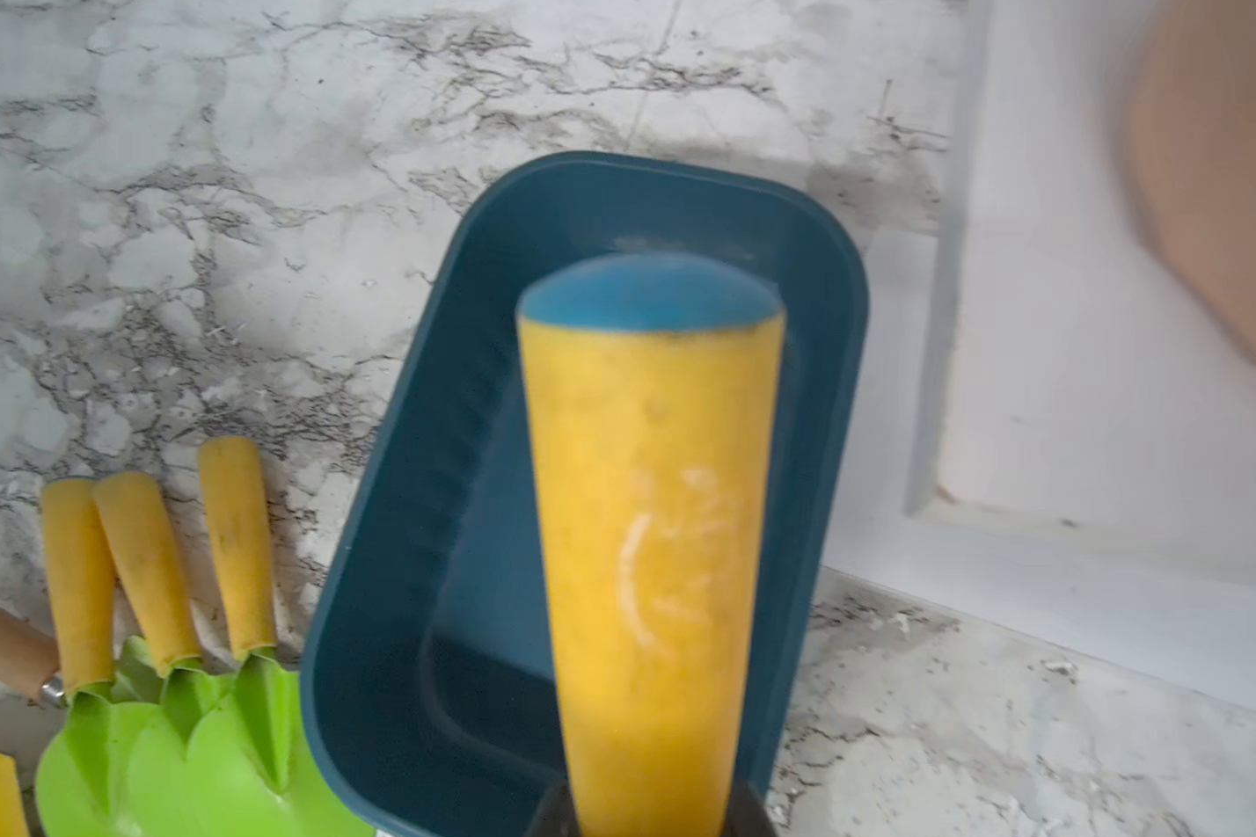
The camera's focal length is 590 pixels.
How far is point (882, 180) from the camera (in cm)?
29.1
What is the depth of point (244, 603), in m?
0.256
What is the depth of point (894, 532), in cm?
24.0
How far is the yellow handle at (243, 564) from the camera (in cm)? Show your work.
Real size ≈ 9.7 cm
Endpoints: (225, 436), (256, 648)
Apparent size = sqrt((256 - 225)^2 + (648 - 436)^2) = 214 px
Depth = focal length * real size / apparent size = 590 * 9.7 / 214 = 26.7 cm
